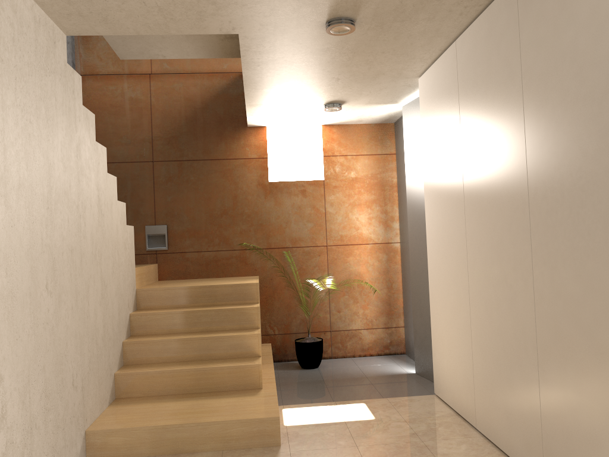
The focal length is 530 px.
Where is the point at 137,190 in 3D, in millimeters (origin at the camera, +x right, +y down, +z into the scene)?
(-1751, -396, 5536)

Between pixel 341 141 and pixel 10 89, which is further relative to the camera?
pixel 341 141

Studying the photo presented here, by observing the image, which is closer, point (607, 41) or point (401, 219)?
point (607, 41)

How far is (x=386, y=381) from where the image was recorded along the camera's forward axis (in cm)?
468

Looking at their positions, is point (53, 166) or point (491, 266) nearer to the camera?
point (53, 166)

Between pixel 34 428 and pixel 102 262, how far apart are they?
4.46 feet

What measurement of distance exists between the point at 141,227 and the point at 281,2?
3392 millimetres

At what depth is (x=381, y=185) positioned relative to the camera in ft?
18.9

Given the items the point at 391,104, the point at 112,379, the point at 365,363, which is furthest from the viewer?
the point at 365,363

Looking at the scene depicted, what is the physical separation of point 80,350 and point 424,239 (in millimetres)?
2897

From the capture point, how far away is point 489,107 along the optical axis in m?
2.94

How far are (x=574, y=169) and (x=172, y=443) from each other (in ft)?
8.64

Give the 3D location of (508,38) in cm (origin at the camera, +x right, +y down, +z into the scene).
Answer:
(104, -97, 270)

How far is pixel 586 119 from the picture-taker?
2087mm

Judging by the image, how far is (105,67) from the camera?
564 cm

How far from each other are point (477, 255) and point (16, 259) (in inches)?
97.3

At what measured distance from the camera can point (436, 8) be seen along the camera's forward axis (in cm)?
294

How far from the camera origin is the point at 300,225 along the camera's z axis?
5.67 meters

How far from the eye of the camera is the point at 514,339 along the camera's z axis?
2.77m

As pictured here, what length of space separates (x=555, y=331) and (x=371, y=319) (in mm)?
3399

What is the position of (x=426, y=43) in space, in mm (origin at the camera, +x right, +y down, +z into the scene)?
(799, -1213, 3464)

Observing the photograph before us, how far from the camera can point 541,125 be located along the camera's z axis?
2.42 metres

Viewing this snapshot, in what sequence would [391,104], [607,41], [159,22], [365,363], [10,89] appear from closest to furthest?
[607,41], [10,89], [159,22], [391,104], [365,363]
